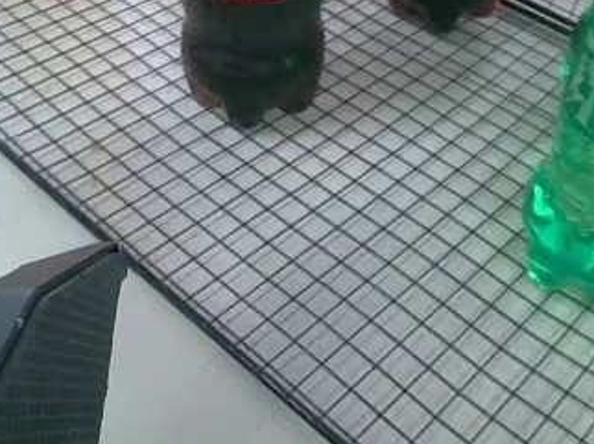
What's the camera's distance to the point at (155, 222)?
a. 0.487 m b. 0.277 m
b
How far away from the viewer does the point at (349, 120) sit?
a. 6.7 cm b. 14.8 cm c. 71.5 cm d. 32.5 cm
d
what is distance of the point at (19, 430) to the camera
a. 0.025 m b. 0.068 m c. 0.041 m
b
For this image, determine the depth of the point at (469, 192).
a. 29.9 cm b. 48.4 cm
a
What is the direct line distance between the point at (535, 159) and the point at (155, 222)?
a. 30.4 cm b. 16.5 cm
b
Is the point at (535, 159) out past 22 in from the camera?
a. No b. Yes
a
